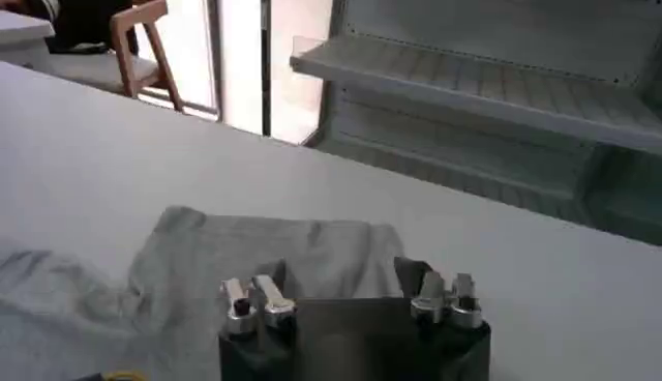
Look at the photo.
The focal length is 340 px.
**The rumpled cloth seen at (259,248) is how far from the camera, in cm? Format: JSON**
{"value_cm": 24.2}

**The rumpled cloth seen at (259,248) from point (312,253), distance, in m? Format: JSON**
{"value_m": 0.038}

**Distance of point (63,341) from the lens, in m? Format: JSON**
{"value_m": 0.174}

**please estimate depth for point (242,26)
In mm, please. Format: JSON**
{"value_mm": 1537}

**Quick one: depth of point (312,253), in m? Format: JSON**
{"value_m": 0.243}

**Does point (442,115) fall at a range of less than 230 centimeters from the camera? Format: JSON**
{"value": true}

